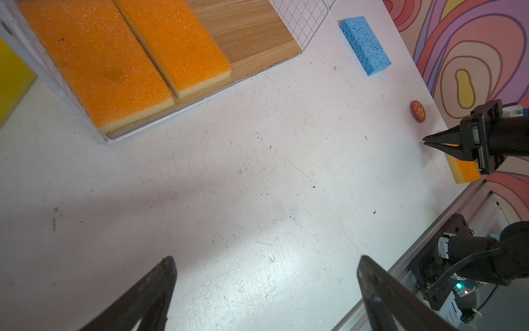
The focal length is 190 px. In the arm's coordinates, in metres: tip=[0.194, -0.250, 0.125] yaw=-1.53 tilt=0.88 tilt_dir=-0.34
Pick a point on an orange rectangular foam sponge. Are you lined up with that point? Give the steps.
Orange rectangular foam sponge: at (193, 64)
Where the gripper would land if it went straight down: (219, 250)
Gap right in the image: about -0.048 m
Gap up in the image: about 0.178 m
Image right, in the arm's axes = (cos(yaw), sin(yaw)) = (cos(-1.53), sin(-1.53)) = (0.041, -0.999)
Image up, in the arm's axes = (-sin(yaw), cos(yaw)) = (0.999, 0.041)
Move = gap right * image right + gap up * image up = -0.048 * (0.041, -0.999) + 0.178 * (0.999, 0.041) = (0.176, 0.055) m
New position = tip + move = (0.194, -0.250) + (0.176, 0.055) = (0.370, -0.195) m
Distance to move = sqrt(0.176^2 + 0.055^2) = 0.184 m
Lined up (within 0.02 m)? 0.184 >= 0.02, so no
